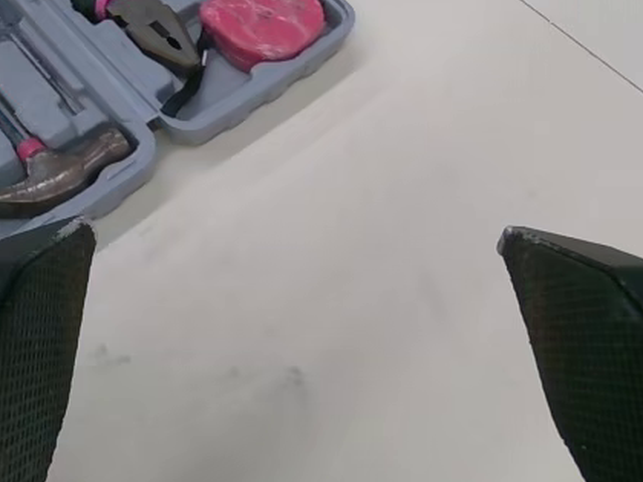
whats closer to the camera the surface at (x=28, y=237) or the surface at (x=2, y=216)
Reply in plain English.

That would be the surface at (x=28, y=237).

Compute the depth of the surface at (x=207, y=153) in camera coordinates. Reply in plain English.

The depth is 11.0 inches.

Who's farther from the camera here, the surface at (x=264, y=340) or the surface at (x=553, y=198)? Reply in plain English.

the surface at (x=553, y=198)

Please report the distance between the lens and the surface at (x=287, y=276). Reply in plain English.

Maybe 10.4 inches.

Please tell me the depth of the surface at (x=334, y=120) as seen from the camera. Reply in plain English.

Roughly 11.7 inches from the viewpoint.

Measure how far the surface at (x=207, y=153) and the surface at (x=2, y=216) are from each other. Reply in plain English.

Somewhere around 3.8 inches.

